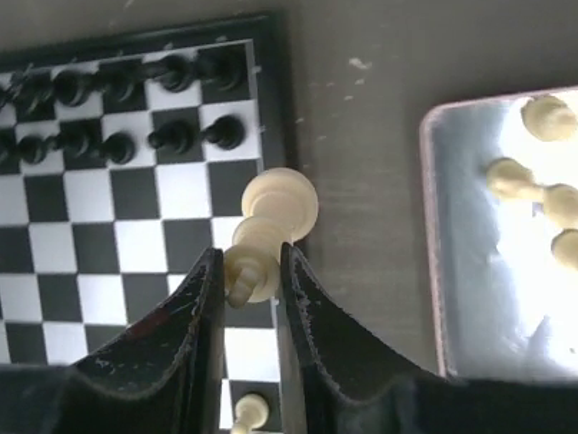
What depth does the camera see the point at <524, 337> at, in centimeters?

The depth is 33.7 cm.

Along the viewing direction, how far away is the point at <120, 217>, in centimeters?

37.2 cm from the camera.

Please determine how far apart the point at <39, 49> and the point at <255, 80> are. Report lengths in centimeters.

Just about 15.8 cm.

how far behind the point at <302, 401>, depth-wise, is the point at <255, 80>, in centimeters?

It's 26.5 cm farther away.

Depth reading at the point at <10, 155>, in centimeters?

Looks like 38.5 cm.

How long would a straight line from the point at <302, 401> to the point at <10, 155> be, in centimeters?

Close to 38.1 cm.

